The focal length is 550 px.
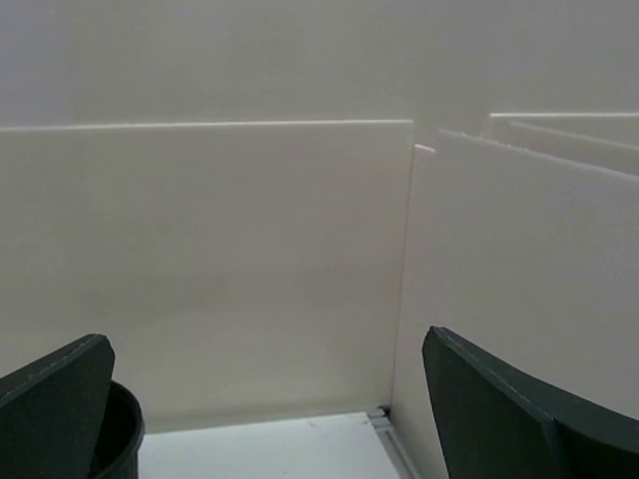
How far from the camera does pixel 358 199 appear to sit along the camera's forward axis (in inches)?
37.00

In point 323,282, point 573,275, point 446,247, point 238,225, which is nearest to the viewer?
point 573,275

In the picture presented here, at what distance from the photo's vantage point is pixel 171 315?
923mm

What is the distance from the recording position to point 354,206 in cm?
94.2

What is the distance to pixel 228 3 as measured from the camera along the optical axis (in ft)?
2.658

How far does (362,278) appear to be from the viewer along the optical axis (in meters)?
0.987

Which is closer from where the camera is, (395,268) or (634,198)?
(634,198)

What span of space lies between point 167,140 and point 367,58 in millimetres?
340

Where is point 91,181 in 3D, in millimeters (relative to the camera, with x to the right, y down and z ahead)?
(-352, -89, 827)

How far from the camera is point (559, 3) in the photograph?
0.939 metres

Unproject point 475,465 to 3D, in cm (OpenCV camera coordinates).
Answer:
(3.2, 4.7, 11.3)

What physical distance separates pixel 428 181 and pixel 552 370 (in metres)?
0.371

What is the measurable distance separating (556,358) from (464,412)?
56.3 centimetres

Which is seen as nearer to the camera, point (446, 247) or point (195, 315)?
point (446, 247)

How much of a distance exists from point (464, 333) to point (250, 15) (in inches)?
22.27

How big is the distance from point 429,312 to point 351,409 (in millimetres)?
292

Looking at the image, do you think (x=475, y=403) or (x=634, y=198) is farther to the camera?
(x=634, y=198)

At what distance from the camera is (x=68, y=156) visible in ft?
2.651

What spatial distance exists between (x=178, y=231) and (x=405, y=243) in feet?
1.300

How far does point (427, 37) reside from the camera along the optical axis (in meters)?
0.899

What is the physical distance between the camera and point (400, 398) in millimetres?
1038

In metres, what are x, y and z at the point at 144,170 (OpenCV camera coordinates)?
(-0.273, -0.107, 0.841)

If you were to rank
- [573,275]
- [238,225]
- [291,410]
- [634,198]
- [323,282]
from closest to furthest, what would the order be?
1. [634,198]
2. [573,275]
3. [238,225]
4. [323,282]
5. [291,410]
